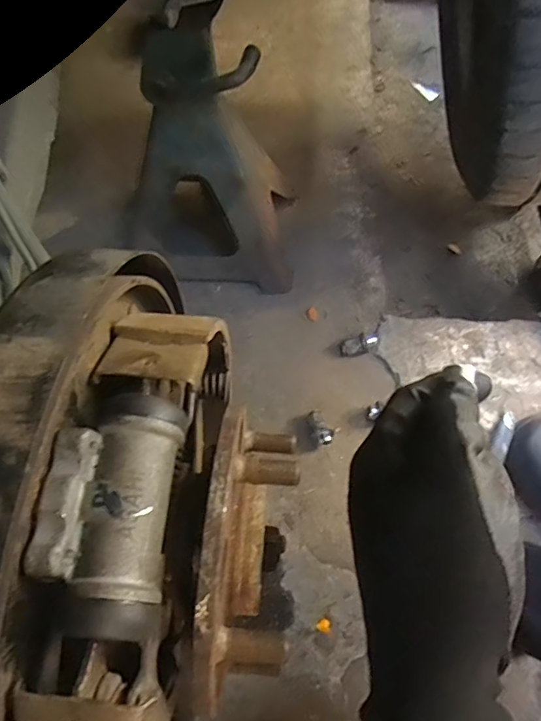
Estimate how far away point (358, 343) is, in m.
0.696
